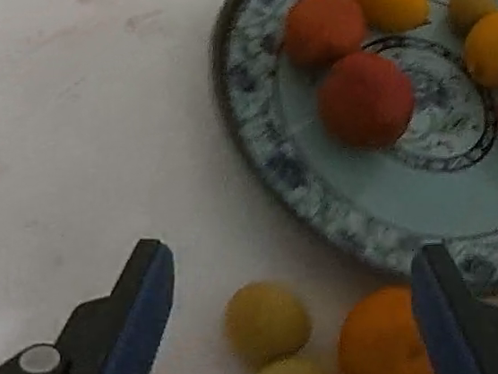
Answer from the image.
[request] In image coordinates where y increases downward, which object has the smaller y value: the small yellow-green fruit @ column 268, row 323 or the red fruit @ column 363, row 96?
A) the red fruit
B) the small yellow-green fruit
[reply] A
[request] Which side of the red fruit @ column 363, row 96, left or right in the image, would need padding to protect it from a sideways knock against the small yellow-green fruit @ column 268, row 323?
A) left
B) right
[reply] A
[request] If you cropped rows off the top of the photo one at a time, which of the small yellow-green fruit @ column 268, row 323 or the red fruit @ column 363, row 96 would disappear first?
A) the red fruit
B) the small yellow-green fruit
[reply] A
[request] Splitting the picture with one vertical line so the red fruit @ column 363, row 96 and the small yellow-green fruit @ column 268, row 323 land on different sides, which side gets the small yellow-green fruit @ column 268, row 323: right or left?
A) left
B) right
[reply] A
